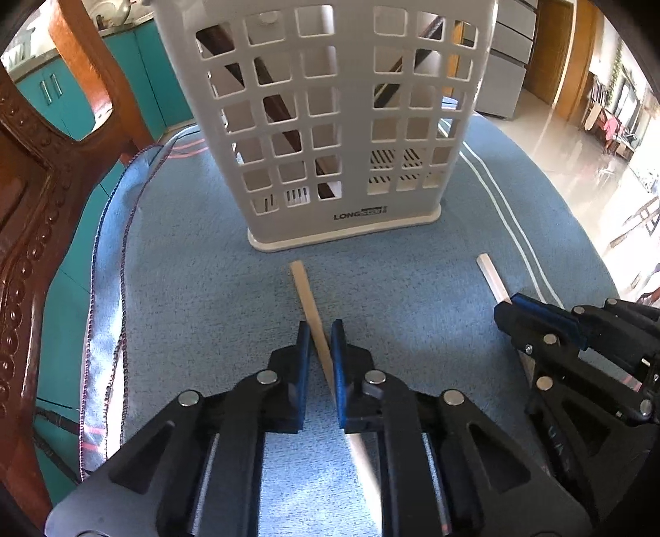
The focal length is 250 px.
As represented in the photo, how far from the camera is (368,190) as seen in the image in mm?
132

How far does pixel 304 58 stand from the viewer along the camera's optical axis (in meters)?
0.068

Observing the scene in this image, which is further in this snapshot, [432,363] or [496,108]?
[496,108]

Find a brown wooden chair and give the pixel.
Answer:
[37,215]

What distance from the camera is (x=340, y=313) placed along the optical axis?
0.133m

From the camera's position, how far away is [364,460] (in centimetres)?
9.2

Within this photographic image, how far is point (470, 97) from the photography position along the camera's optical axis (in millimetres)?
85

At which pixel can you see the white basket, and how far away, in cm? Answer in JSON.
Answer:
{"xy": [342, 223], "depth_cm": 15.3}

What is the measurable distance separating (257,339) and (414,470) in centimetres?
10.1

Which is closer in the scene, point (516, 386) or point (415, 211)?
point (516, 386)

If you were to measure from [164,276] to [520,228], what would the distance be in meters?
0.259

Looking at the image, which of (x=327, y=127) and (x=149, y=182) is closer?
(x=327, y=127)

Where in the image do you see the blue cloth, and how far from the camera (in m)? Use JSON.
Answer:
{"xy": [198, 264], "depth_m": 0.150}

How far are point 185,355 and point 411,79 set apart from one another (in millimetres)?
173

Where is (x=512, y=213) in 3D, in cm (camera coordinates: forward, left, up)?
(15.6, -15.3, 4.3)

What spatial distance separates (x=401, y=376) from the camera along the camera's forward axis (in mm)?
112

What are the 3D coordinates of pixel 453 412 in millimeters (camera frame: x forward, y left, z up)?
(60, -41, -44)

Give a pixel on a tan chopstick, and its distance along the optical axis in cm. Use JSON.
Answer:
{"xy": [312, 313], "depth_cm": 13.3}

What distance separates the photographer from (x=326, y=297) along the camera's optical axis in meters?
0.139

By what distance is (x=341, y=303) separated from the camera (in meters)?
0.136

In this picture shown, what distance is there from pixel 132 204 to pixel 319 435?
0.701ft
